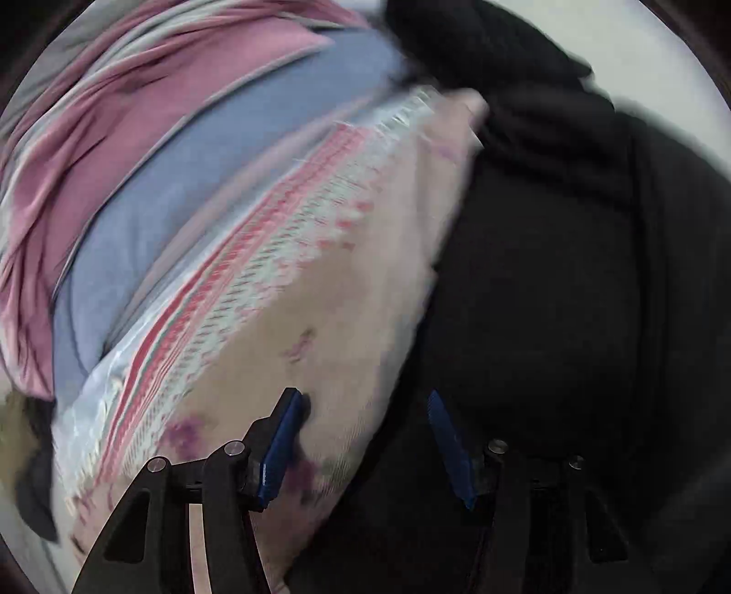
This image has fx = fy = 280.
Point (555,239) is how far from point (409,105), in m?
0.26
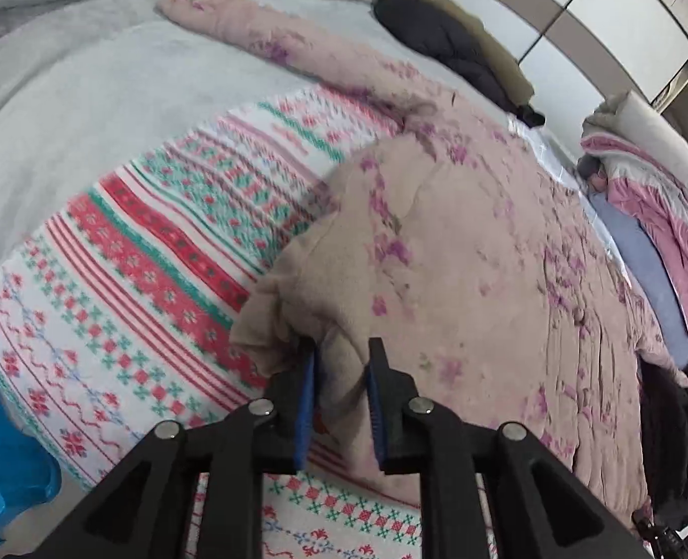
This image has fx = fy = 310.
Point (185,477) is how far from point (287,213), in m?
0.16
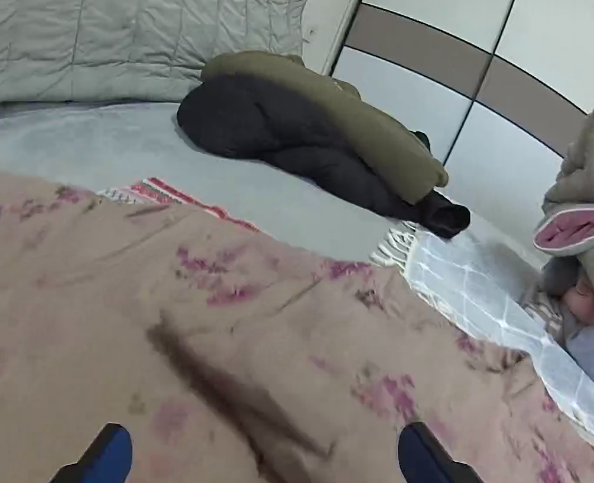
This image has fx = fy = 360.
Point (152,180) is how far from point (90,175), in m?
0.07
